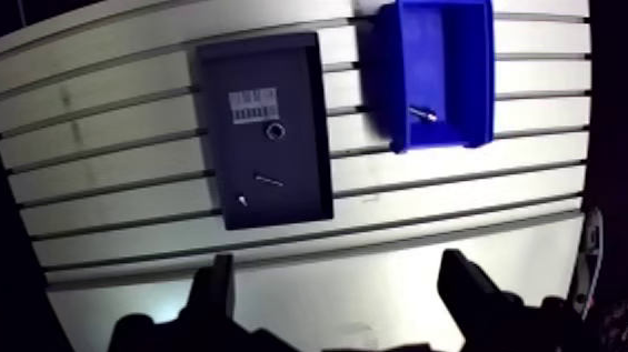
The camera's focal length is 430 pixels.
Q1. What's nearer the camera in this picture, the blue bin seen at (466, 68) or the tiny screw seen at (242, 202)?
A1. the blue bin

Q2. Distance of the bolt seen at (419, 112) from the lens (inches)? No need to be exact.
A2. about 18 in

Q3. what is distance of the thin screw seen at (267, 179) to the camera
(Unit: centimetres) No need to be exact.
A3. about 49 cm

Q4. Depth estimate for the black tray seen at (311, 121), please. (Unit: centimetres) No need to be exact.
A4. about 46 cm

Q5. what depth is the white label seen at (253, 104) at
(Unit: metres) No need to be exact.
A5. about 0.45 m

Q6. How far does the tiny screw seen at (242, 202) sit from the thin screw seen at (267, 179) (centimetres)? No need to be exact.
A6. about 4 cm

